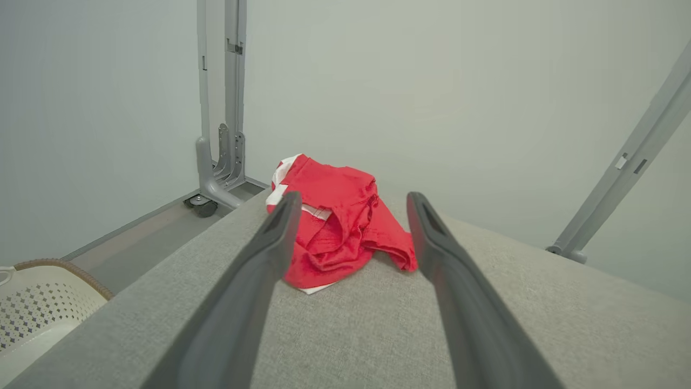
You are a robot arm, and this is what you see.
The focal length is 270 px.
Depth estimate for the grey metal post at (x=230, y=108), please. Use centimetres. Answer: Its depth is about 71.4 centimetres.
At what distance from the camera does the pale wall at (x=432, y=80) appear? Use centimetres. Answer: Maybe 55.6 centimetres.
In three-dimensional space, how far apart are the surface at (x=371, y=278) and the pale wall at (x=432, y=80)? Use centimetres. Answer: Around 45.3 centimetres, point to point.
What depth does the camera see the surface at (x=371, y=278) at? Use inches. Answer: The depth is 11.0 inches.
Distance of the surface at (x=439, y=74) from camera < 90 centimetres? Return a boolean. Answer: true
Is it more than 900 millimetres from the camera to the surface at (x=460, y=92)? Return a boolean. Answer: false
